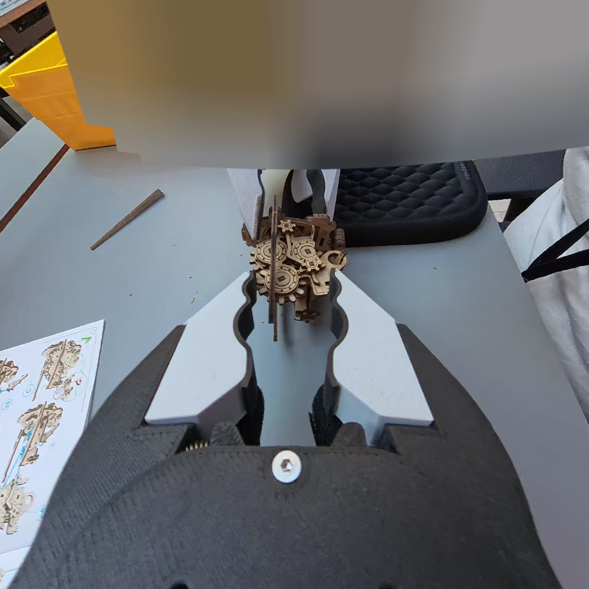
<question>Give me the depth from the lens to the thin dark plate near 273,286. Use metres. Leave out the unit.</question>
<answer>0.138</answer>
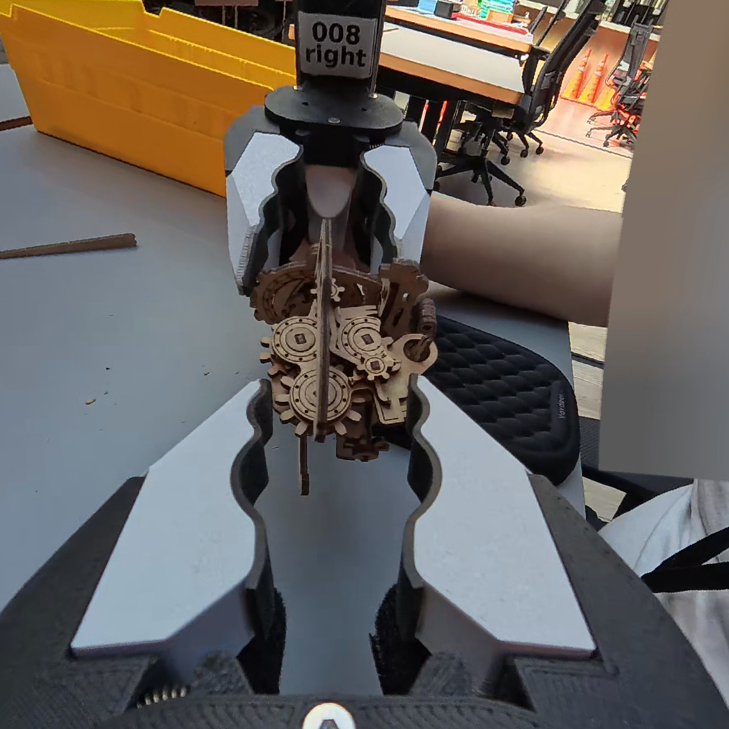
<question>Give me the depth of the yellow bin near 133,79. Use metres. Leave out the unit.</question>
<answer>0.411</answer>
